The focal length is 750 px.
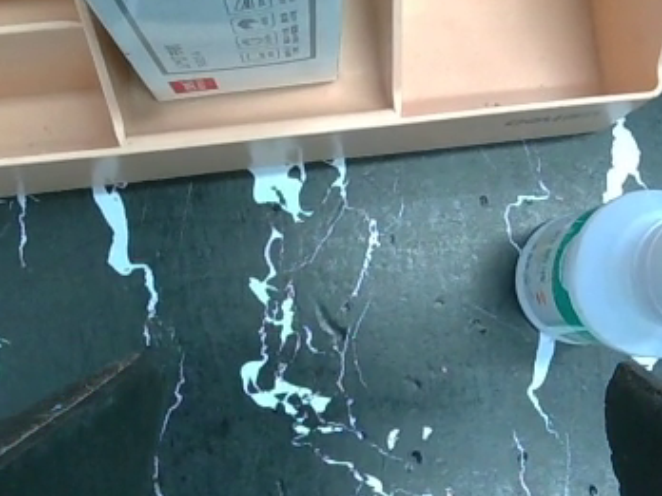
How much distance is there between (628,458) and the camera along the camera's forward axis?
0.128 metres

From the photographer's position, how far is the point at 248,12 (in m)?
0.168

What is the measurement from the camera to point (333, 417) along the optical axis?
0.252 meters

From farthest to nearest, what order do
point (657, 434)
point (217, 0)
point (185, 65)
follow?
1. point (185, 65)
2. point (217, 0)
3. point (657, 434)

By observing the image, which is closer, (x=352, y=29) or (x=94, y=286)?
(x=352, y=29)

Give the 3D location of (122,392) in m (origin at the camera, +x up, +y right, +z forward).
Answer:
(-0.025, -0.035, 0.130)

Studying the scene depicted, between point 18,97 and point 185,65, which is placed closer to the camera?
point 185,65

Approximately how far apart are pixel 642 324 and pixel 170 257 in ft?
0.498

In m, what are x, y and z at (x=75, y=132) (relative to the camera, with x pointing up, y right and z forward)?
(0.037, -0.082, 0.250)

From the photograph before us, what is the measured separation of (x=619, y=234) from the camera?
18.7 cm

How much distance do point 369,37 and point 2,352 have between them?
0.513 feet

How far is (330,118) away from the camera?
219 millimetres

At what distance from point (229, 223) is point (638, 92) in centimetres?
14.1

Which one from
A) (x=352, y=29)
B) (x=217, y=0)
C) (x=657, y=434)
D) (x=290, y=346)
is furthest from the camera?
(x=290, y=346)

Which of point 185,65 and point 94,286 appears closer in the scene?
point 185,65

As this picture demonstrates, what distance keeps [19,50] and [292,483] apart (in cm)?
15.5

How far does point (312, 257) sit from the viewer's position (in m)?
0.257

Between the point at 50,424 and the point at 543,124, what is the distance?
185 millimetres

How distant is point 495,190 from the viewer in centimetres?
26.0

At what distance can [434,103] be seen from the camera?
0.855ft

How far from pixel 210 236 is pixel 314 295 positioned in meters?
0.040

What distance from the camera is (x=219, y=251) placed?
0.256 m

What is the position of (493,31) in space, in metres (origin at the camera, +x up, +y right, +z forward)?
(0.076, 0.058, 0.263)
